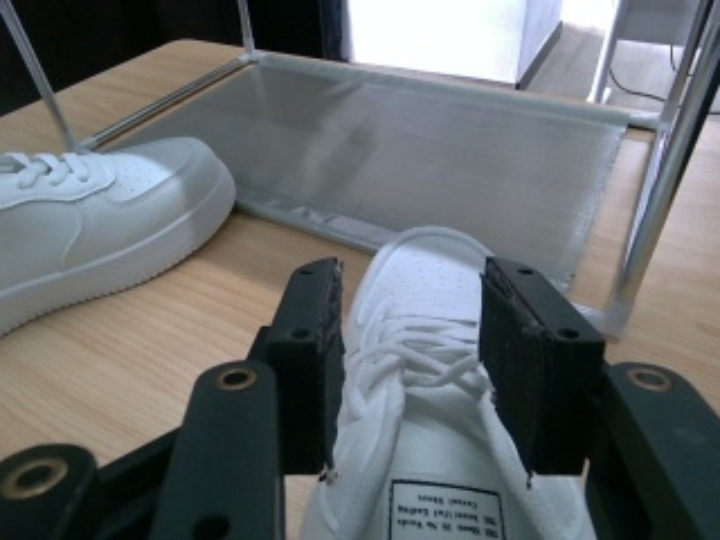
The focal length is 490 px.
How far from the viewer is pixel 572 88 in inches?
73.07

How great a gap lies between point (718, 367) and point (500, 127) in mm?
274

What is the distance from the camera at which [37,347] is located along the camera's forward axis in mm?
298

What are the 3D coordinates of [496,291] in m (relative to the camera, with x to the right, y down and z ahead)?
(0.027, 0.004, 0.096)

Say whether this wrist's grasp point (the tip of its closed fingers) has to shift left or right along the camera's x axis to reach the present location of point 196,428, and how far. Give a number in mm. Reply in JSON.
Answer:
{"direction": "left", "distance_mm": 31}

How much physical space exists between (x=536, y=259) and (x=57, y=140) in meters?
0.471

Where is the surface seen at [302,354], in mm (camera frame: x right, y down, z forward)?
(-9, 13, 75)

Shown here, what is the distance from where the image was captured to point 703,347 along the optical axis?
262 millimetres

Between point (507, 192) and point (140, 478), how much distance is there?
351 millimetres

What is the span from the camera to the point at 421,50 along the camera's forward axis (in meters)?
1.936

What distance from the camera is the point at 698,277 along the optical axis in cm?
29.9

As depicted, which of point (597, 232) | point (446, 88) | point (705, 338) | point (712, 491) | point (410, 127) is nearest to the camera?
point (712, 491)

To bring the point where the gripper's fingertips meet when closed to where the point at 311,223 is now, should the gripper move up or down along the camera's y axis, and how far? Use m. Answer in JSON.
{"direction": "up", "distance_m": 0.040}

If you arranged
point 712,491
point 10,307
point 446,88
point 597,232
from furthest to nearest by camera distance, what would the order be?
point 446,88 > point 597,232 > point 10,307 > point 712,491

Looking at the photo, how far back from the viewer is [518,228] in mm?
342

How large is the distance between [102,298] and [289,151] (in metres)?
0.200

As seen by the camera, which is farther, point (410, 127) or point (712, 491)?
point (410, 127)

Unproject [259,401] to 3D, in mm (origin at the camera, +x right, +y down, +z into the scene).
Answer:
(-13, 17, 65)

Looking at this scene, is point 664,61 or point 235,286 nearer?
point 235,286

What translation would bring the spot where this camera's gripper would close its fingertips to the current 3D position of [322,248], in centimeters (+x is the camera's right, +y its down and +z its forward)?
(-3.7, -2.2, 23.4)

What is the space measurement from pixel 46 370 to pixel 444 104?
15.80 inches

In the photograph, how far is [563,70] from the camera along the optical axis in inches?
78.00

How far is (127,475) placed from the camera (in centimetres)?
6.4

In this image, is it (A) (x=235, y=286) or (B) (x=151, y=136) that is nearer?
(A) (x=235, y=286)

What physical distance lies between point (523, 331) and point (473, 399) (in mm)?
93

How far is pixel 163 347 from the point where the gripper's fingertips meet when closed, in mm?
224

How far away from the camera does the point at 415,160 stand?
1.364 ft
